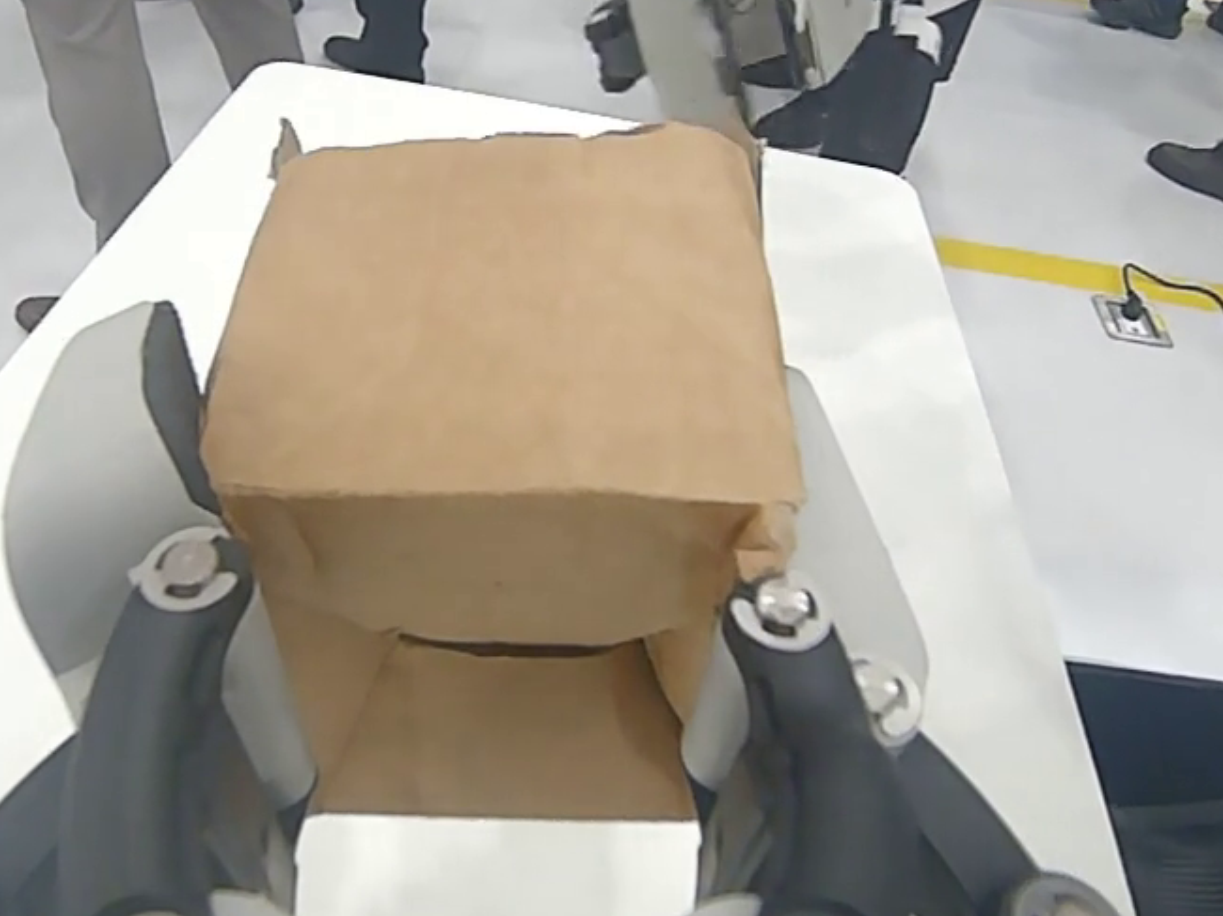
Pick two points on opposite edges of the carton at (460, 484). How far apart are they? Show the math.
Actual size ≈ 6.3 cm
Edges: (223, 500), (800, 463)
Apparent size = √((800 − 223)² + (500 − 463)²) = 578 px
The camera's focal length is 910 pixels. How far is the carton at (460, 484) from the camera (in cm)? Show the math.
Depth = focal length × actual size ÷ apparent size = 910 × 6.3 ÷ 578 = 9.9 cm
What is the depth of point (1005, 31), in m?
2.605
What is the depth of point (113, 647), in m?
0.081
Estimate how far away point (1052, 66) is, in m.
2.446
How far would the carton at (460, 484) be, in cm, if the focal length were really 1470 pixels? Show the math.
Depth = focal length × actual size ÷ apparent size = 1470 × 6.3 ÷ 578 = 16.0 cm
